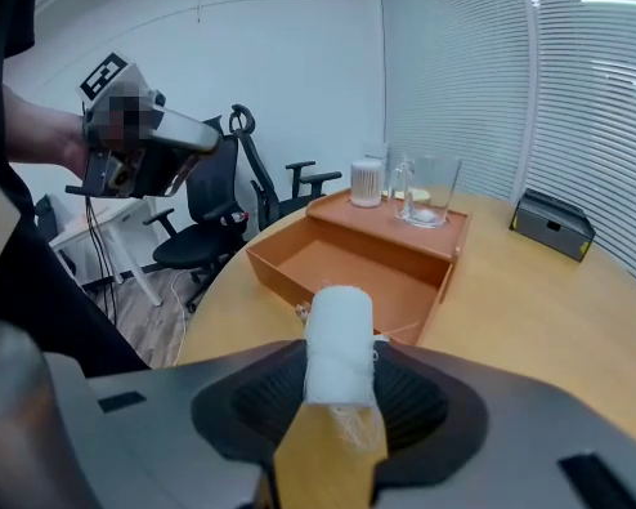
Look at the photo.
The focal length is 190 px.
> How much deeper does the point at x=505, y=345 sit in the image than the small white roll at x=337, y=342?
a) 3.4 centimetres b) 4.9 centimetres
b)
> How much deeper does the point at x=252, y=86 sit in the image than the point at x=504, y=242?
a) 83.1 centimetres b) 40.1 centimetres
a)
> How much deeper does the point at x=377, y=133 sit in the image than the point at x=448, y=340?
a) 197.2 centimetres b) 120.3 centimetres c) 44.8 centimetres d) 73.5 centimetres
b)
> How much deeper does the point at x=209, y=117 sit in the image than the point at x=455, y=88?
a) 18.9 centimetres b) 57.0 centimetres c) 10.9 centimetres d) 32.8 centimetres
b)
